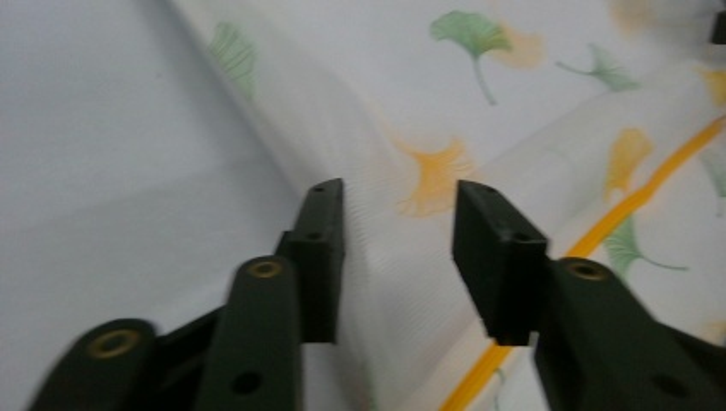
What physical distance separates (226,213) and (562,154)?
0.175 meters

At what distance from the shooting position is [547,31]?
243mm

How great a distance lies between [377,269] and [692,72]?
0.313 metres

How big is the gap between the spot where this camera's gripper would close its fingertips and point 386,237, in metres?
0.043

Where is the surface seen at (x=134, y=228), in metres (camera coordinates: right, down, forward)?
(-0.076, 0.008, 0.122)

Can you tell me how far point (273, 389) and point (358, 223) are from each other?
10.1 centimetres

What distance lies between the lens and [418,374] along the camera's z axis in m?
0.136

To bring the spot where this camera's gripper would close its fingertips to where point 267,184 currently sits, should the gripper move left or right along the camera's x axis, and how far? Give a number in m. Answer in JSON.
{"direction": "left", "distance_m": 0.046}

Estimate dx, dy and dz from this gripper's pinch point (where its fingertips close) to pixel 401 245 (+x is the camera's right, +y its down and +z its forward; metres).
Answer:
(0.006, 0.015, 0.044)

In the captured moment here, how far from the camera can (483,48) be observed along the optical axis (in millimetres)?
213

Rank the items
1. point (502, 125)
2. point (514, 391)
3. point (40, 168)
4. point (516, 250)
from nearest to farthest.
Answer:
point (516, 250) < point (40, 168) < point (514, 391) < point (502, 125)

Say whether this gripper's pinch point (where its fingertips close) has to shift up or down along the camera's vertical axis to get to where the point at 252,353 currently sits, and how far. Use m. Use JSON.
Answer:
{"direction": "down", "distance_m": 0.019}

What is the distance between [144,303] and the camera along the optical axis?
4.61 inches

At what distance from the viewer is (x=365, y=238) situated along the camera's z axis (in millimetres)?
146

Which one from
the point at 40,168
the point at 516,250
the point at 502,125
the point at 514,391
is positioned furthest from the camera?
the point at 502,125

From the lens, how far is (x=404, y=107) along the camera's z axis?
0.179 meters

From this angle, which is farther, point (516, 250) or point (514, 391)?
point (514, 391)

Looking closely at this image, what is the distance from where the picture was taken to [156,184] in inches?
5.06

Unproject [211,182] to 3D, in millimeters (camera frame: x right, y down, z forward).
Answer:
(-55, -9, 135)

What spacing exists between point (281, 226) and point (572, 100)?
0.198 m

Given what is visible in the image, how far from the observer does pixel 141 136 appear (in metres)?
0.131

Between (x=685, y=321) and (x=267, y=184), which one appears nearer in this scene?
(x=267, y=184)

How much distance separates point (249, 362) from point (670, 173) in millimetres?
294

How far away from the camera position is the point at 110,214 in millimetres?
121

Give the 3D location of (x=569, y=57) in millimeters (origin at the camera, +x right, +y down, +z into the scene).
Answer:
(135, -98, 243)

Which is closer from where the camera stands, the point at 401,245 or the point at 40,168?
the point at 40,168
